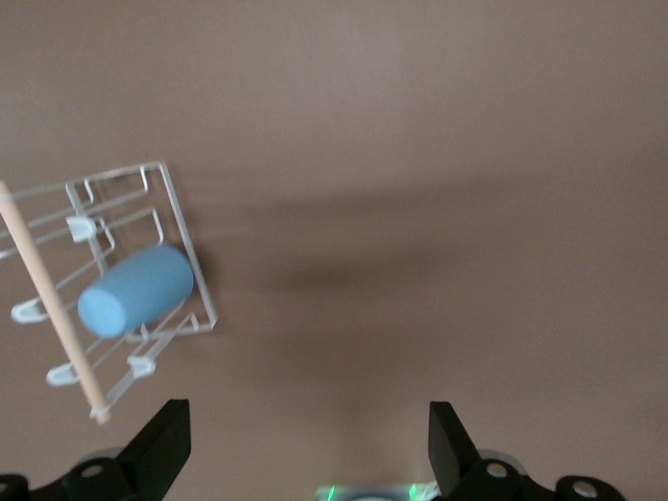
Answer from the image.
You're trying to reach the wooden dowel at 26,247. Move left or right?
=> left
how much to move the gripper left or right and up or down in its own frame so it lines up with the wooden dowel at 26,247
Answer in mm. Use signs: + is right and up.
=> (-263, 52)
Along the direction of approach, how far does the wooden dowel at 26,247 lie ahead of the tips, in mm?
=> 192
